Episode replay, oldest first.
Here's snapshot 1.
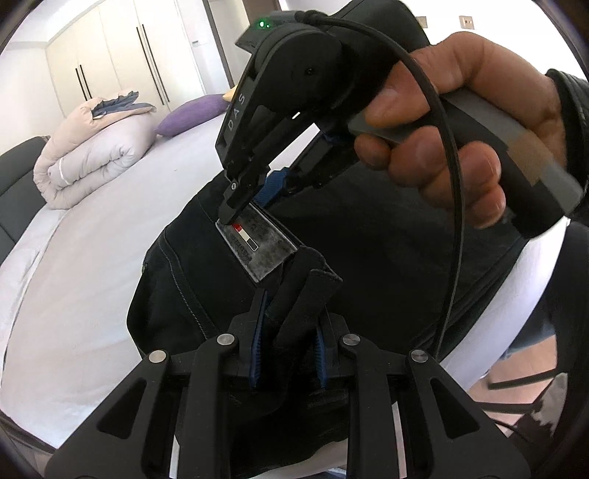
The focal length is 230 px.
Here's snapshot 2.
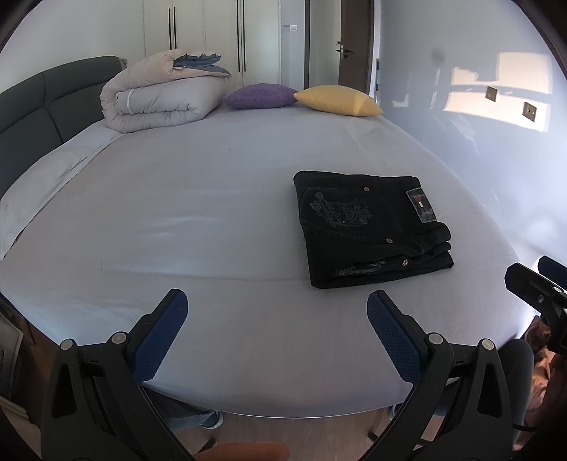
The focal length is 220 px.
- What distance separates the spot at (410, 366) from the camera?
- roughly 6.3cm
